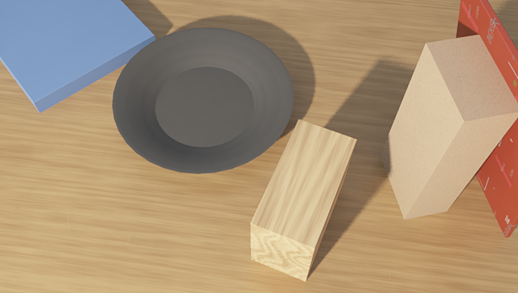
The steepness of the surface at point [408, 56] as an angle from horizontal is 0 deg.
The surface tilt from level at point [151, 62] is 27 deg.
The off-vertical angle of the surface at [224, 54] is 63 deg.
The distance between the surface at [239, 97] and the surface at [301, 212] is 161mm.
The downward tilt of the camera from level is 59 deg.
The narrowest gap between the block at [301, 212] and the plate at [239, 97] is 19mm.
